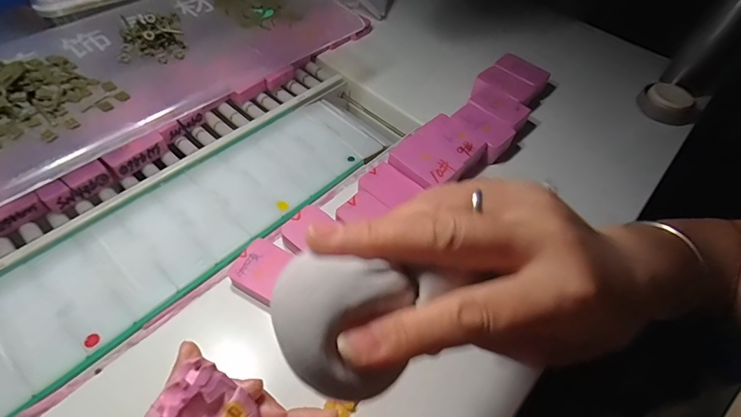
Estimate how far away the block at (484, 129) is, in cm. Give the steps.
Edge pixels: (468, 103), (504, 152)
Real span ≈ 7.3 cm
Span in pixels = √((504 - 468)² + (152 - 103)²) = 61 px
Focal length ≈ 390 px
Distance from the camera = focal length · real span / span in pixels = 390 · 7.3 / 61 = 46.7 cm
